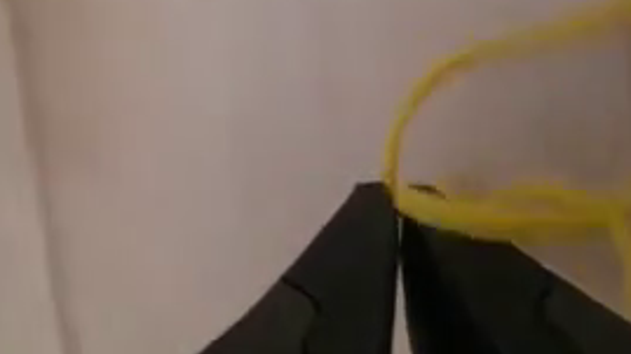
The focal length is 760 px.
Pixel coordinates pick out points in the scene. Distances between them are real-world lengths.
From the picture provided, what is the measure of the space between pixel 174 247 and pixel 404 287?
68mm

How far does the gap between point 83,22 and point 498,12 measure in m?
0.087

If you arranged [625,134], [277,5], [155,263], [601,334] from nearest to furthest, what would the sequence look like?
[601,334]
[625,134]
[277,5]
[155,263]

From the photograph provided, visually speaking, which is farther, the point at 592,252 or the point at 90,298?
the point at 90,298

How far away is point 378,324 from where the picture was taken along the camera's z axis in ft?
0.226

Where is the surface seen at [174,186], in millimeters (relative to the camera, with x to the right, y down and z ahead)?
(-27, 2, 150)

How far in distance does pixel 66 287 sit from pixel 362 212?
0.316 ft

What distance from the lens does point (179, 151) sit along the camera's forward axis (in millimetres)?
149

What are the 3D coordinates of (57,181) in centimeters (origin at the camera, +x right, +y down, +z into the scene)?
(-5.6, 0.1, 16.6)

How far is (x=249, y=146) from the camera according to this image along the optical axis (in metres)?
0.141

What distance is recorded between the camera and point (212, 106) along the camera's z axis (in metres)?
0.144

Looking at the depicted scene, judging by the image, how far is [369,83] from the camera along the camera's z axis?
5.02 inches

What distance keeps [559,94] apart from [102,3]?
9.3 cm

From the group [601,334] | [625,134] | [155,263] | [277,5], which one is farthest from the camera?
[155,263]

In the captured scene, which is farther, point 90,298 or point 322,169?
point 90,298

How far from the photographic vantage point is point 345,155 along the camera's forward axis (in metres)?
0.132

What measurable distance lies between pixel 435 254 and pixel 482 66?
0.148 feet

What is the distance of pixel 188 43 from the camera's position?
0.144 m

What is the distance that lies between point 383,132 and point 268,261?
0.111 feet

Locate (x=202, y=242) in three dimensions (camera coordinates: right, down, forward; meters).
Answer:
(-0.022, 0.012, 0.149)

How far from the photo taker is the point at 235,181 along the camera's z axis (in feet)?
0.471

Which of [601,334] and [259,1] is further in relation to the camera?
[259,1]

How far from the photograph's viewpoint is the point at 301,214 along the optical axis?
0.452 feet
